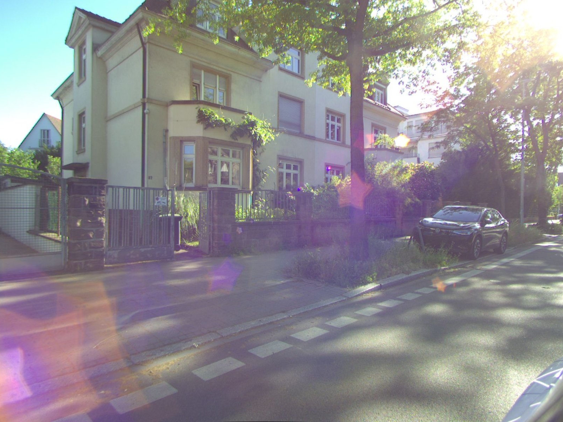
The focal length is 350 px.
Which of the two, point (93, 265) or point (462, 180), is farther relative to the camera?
point (462, 180)

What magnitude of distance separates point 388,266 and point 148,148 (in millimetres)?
9558

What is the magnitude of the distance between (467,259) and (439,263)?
1925mm

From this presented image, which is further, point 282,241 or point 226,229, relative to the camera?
point 282,241

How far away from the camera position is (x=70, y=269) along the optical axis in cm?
677

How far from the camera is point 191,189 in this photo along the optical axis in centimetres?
1318

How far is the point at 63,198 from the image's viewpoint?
21.9 feet

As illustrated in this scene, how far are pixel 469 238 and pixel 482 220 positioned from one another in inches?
42.5

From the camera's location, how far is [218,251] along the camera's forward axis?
9.12 metres

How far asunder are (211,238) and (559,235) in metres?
21.4

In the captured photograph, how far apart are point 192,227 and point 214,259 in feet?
13.4

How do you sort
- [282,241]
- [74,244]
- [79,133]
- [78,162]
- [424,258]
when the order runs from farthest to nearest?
1. [79,133]
2. [78,162]
3. [282,241]
4. [424,258]
5. [74,244]

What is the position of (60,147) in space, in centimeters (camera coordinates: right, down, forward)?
(-1390, -388, 2125)

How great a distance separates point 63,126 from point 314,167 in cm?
1579

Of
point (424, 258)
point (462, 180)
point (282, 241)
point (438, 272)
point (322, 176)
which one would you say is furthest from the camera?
point (462, 180)

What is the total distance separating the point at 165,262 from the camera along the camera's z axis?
7803mm

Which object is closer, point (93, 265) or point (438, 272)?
point (93, 265)

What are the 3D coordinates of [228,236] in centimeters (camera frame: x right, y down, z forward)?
(-144, 67, 937)

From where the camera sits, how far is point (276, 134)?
700 inches

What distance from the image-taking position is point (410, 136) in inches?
1653

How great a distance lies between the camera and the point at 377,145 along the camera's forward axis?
91.6ft

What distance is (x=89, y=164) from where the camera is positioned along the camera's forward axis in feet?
50.6

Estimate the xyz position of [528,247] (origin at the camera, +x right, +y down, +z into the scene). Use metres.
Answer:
(9.72, 1.39, 14.30)
